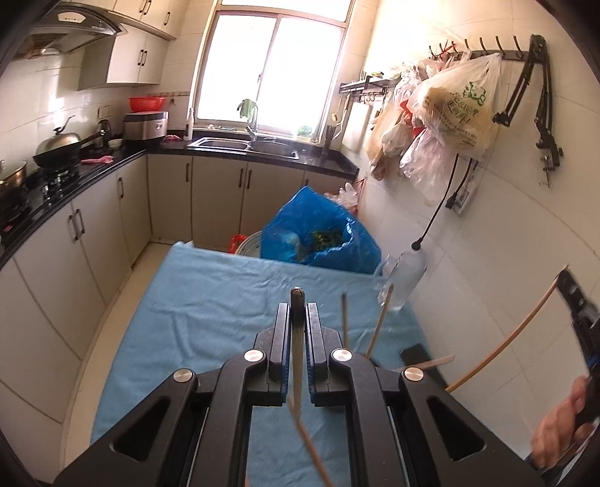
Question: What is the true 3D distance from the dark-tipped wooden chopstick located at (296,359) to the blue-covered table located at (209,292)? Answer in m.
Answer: 0.43m

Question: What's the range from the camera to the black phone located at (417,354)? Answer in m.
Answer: 0.46m

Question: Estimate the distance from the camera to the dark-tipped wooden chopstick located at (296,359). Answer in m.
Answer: 0.12m

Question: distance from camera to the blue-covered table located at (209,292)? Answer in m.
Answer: 0.50m

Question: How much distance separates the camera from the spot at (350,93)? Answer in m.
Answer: 1.35m

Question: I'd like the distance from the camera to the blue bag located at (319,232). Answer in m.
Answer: 0.93m

